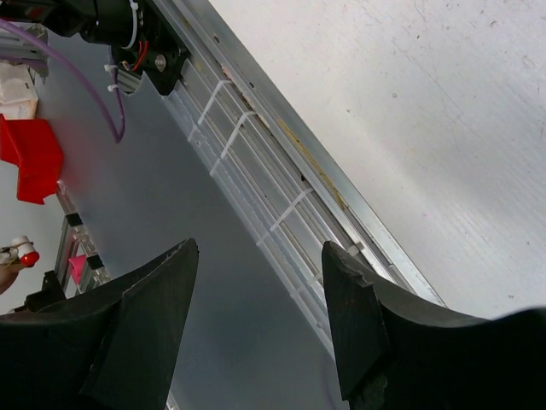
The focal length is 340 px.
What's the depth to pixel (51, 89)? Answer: Somewhere near 26.3in.
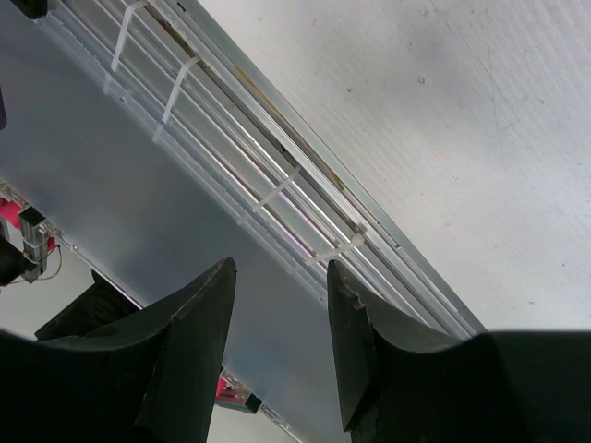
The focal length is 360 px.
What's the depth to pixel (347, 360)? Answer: Somewhere near 3.8in.
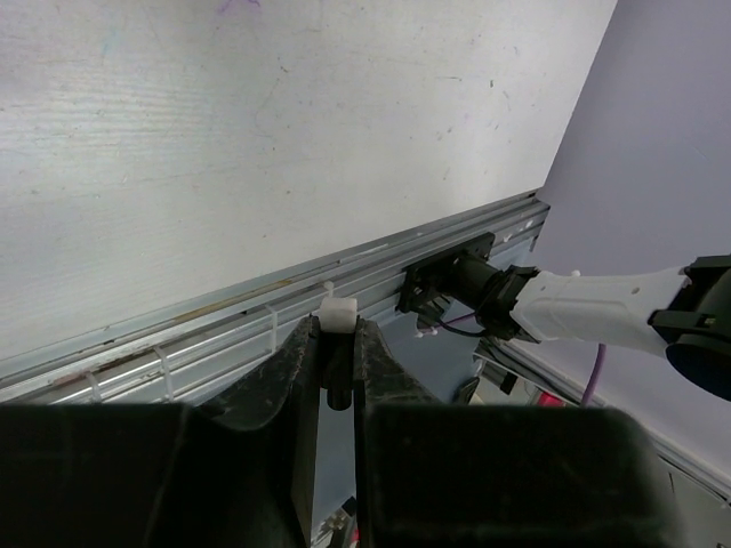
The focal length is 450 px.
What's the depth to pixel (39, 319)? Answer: Somewhere near 9.8in.
